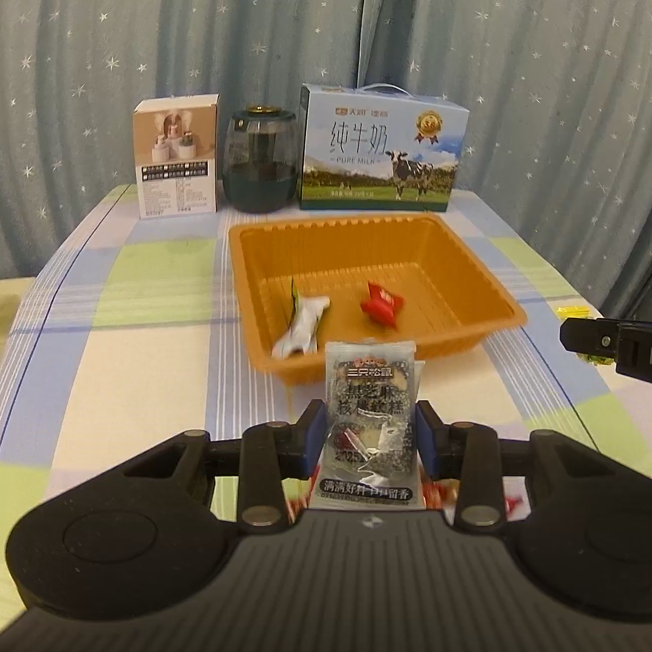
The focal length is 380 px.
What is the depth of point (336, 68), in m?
0.578
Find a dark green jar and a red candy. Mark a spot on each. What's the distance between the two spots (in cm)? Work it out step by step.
Dark green jar: at (260, 166), depth ≈ 52.2 cm
Red candy: at (382, 304), depth ≈ 38.8 cm
Gap in the image plane ≈ 28.3 cm
Depth gap = 52.2 - 38.8 = 13.4 cm
Distance = √(gap in the image plane² + depth gap²) = √(28.3² + 13.4²) = 31.3 cm
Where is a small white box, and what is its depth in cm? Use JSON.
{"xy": [173, 130], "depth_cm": 44.7}
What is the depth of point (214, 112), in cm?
45.5
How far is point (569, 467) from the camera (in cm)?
7.8
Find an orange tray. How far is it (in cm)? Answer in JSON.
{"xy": [455, 304], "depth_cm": 44.2}
